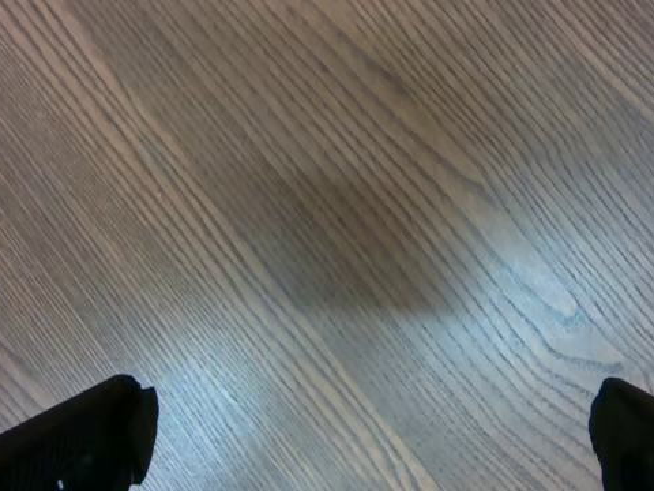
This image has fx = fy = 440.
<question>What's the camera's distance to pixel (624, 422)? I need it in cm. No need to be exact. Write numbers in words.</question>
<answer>Eight centimetres.</answer>
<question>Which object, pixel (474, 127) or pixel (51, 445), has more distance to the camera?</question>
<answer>Pixel (474, 127).</answer>
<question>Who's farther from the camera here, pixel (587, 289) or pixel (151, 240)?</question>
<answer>Pixel (151, 240).</answer>
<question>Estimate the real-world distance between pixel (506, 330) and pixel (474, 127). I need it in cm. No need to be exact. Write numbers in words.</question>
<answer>Eleven centimetres.</answer>
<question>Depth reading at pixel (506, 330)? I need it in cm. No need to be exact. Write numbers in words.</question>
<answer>Twenty-three centimetres.</answer>
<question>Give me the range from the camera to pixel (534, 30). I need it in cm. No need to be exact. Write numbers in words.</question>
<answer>Twenty-two centimetres.</answer>
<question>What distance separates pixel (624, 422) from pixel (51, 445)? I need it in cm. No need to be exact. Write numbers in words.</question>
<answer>Ten centimetres.</answer>
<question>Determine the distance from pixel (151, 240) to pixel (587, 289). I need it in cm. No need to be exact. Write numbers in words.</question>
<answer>Twenty-five centimetres.</answer>
